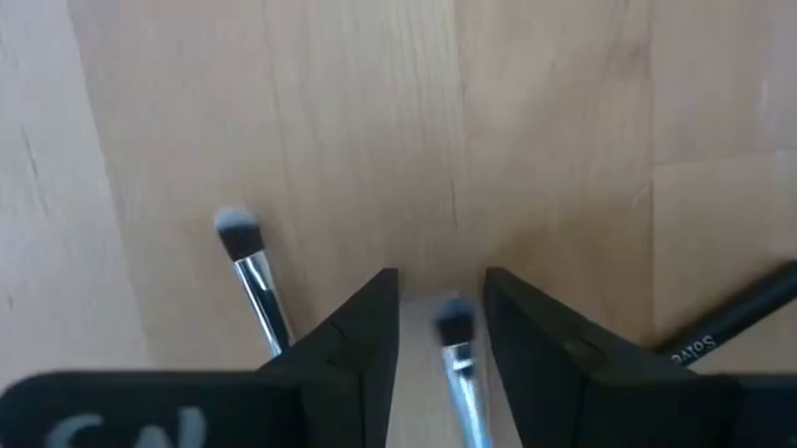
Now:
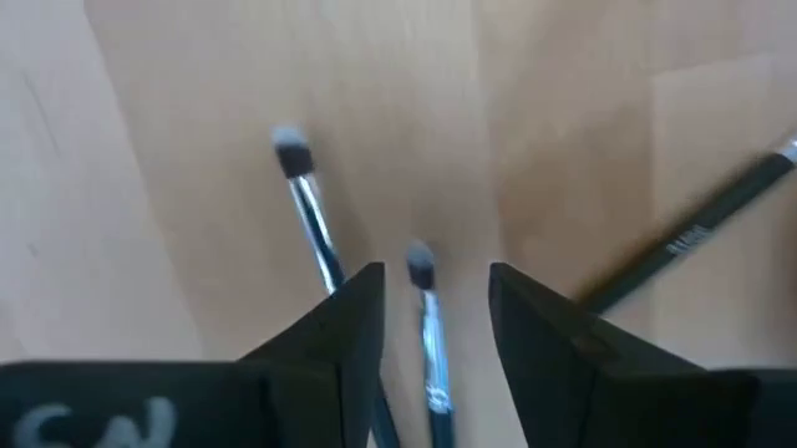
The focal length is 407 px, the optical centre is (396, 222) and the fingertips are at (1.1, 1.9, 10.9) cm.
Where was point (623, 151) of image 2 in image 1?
[622, 240]
